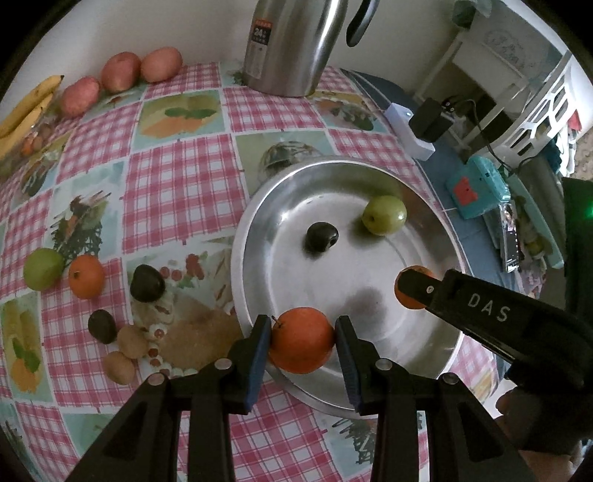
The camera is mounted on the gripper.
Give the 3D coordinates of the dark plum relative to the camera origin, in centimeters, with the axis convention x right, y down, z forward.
(1.8, -2.0, 19.1)
